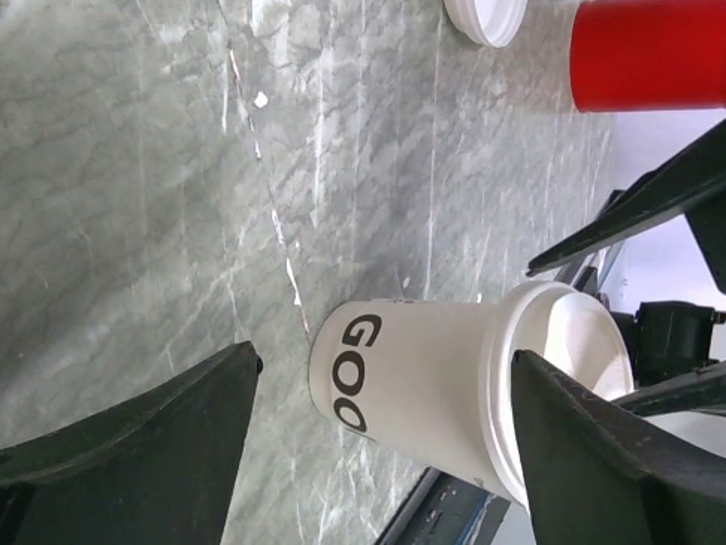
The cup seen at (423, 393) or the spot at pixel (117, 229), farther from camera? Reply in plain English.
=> Between the cup seen at (423, 393) and the spot at pixel (117, 229), the object deeper in the scene is the cup seen at (423, 393).
